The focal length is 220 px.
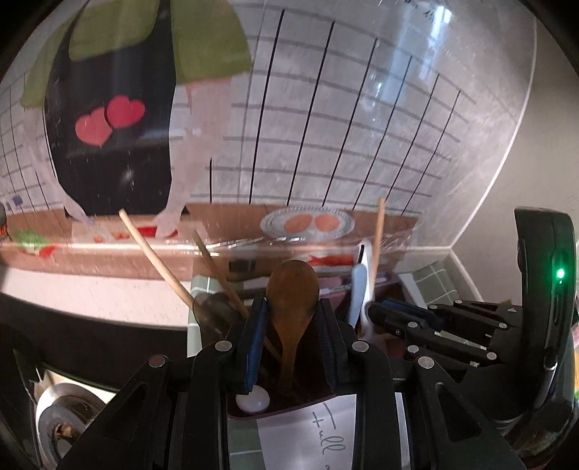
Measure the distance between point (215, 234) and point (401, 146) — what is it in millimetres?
230

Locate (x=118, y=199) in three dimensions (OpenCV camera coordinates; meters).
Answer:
(-0.186, -0.049, 0.184)

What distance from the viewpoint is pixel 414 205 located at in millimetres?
270

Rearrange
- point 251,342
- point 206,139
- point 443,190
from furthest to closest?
point 443,190, point 206,139, point 251,342

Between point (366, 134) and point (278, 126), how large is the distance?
0.086 meters

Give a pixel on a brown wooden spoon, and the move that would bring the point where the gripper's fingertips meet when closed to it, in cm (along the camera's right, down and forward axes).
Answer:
[292,300], offset (0.1, -0.4, -0.9)

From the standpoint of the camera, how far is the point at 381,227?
181 millimetres

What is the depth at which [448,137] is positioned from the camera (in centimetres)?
19.7

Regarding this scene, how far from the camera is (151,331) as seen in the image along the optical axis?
0.211m

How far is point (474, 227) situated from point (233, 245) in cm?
41.4

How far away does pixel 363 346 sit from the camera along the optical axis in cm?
7.6

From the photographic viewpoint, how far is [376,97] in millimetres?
162

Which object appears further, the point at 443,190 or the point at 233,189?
the point at 443,190

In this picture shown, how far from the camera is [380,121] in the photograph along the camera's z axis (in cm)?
18.0

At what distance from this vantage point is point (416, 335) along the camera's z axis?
11.6 centimetres

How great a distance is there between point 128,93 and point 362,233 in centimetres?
31.3

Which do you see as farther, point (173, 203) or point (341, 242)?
point (341, 242)

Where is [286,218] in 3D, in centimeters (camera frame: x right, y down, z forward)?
(-0.5, -2.9, 25.0)

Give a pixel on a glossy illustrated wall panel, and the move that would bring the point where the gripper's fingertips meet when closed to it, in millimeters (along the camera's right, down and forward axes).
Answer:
(325, 126), offset (32, -141, 49)
